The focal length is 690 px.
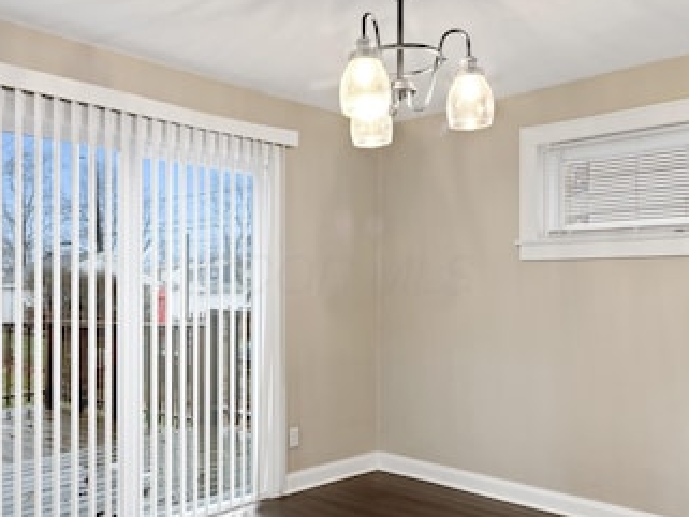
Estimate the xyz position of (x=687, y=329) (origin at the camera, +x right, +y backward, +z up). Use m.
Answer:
(1.77, -3.56, -0.37)

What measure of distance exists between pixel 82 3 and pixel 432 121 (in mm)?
2446

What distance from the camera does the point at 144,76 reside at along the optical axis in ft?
12.0

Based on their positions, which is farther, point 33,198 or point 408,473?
point 408,473

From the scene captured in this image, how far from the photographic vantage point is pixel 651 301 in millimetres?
3694

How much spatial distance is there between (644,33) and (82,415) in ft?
10.7

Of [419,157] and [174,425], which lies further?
[419,157]

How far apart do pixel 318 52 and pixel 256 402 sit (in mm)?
2044

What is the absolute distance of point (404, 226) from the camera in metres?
4.83

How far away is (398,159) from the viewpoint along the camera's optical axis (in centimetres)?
488

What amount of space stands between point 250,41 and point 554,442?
2.82 metres

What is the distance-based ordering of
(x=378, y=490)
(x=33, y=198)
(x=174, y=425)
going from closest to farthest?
(x=33, y=198)
(x=174, y=425)
(x=378, y=490)

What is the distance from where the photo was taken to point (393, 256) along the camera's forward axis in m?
4.90

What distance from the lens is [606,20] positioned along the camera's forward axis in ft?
10.3

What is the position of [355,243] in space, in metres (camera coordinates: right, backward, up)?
(0.07, -4.82, 0.10)

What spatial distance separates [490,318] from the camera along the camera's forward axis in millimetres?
4374

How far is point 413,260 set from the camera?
4780mm

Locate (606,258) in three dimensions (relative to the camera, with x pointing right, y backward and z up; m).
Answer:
(1.46, -3.87, 0.00)

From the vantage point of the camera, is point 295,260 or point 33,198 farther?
point 295,260

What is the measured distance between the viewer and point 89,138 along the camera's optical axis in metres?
3.37

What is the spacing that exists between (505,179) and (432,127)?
68 cm

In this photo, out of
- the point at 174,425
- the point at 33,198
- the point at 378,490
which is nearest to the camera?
the point at 33,198

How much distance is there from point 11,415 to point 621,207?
10.8ft
